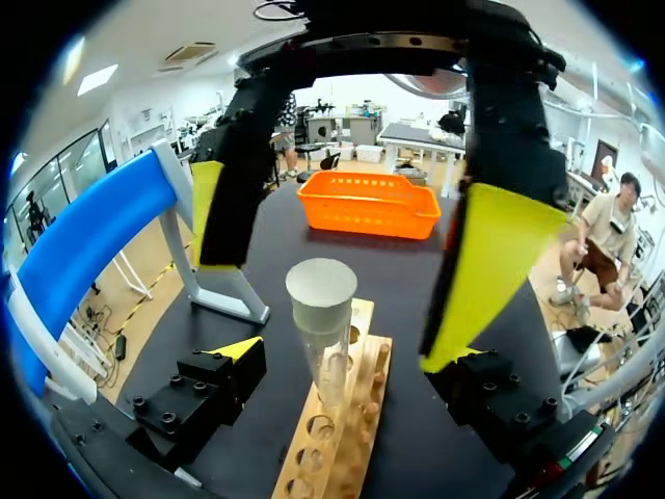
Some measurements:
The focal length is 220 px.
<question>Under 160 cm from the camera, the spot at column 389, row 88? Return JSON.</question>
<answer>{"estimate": false}</answer>
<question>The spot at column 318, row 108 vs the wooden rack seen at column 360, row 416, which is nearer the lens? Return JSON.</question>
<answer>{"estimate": "wooden rack seen at column 360, row 416"}</answer>
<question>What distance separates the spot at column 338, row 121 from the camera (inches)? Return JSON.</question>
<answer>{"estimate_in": 137.3}</answer>
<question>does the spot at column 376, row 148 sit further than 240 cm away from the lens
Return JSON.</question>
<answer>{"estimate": true}</answer>
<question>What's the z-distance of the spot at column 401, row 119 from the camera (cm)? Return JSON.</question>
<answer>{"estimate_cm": 302.7}</answer>
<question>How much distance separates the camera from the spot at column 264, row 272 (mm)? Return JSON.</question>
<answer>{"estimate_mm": 384}</answer>
